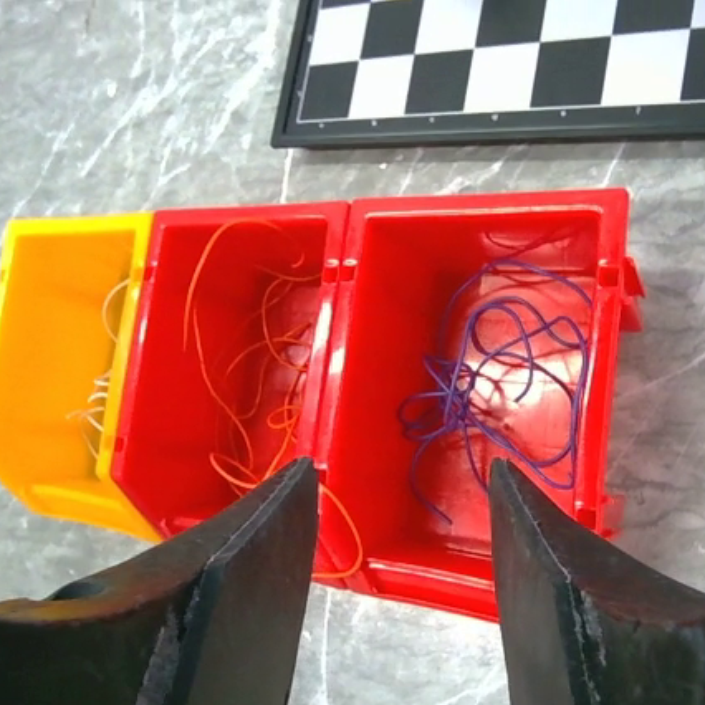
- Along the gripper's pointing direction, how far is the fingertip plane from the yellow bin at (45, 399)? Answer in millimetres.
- about 176mm
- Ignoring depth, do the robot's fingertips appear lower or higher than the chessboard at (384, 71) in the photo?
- lower
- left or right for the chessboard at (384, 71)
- left
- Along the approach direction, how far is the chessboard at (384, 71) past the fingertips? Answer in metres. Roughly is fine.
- about 0.29m
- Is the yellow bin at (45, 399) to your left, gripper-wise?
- yes
